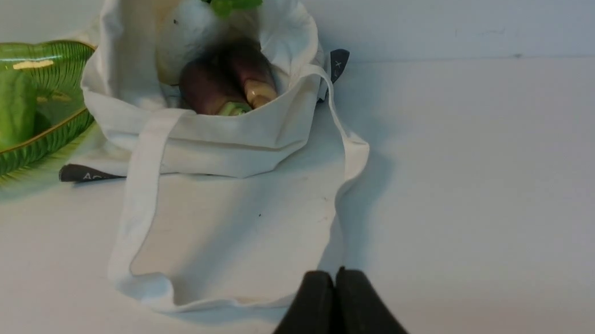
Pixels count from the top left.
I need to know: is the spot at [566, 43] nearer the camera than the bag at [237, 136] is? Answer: no
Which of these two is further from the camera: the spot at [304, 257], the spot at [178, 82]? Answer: spot at [178, 82]
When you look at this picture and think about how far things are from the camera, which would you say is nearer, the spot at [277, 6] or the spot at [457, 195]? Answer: spot at [457, 195]
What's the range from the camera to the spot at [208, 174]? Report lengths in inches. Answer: 16.7
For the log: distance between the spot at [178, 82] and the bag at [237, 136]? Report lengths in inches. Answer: 6.2
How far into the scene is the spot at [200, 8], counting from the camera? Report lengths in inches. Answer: 18.2
